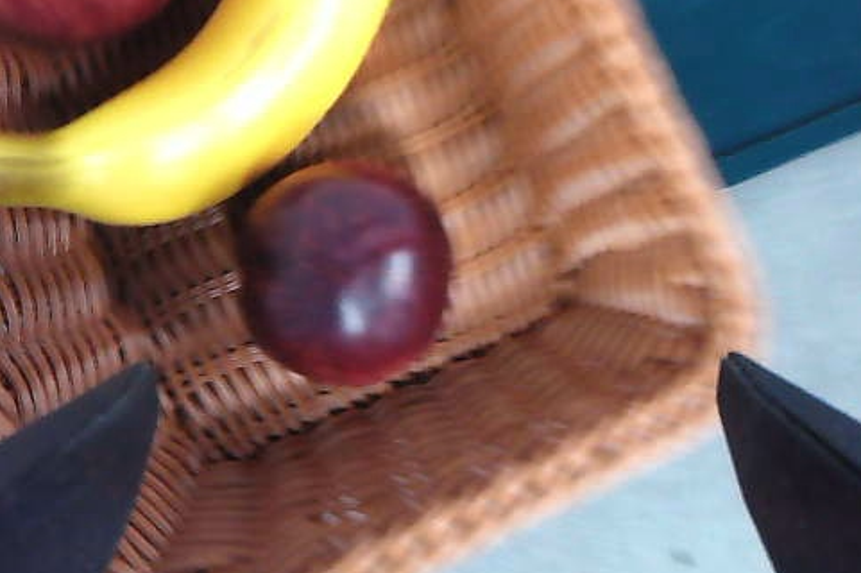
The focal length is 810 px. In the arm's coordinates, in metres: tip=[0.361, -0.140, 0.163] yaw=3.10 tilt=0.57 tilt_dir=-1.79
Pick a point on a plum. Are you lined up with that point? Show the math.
Plum: at (342, 271)
Going straight down, the gripper lands at: (409, 369)
Error right in the image ≈ -0.017 m
Error up in the image ≈ 0.023 m
Image right, in the arm's axes = (cos(yaw), sin(yaw)) = (cos(3.10), sin(3.10)) = (-0.999, 0.042)
Image up, in the arm's axes = (-sin(yaw), cos(yaw)) = (-0.042, -0.999)
Move = error right × image right + error up × image up = -0.017 × (-0.999, 0.042) + 0.023 × (-0.042, -0.999) = (0.016, -0.024) m
Target = tip + move = (0.361, -0.140) + (0.016, -0.024) = (0.377, -0.164) m
Distance to move = √(0.016² + (-0.024)²) = 0.029 m
Lined up (within 0.02 m)? 0.029 ≥ 0.02, so no
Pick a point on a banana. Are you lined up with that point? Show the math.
Banana: at (258, 24)
Going straight down, the gripper lands at: (409, 369)
Error right in the image ≈ -0.041 m
Error up in the image ≈ 0.091 m
Image right, in the arm's axes = (cos(yaw), sin(yaw)) = (cos(3.10), sin(3.10)) = (-0.999, 0.042)
Image up, in the arm's axes = (-sin(yaw), cos(yaw)) = (-0.042, -0.999)
Move = error right × image right + error up × image up = -0.041 × (-0.999, 0.042) + 0.091 × (-0.042, -0.999) = (0.037, -0.093) m
Target = tip + move = (0.361, -0.140) + (0.037, -0.093) = (0.398, -0.233) m
Distance to move = √(0.037² + (-0.093)²) = 0.100 m
Lined up (within 0.02 m)? 0.100 ≥ 0.02, so no
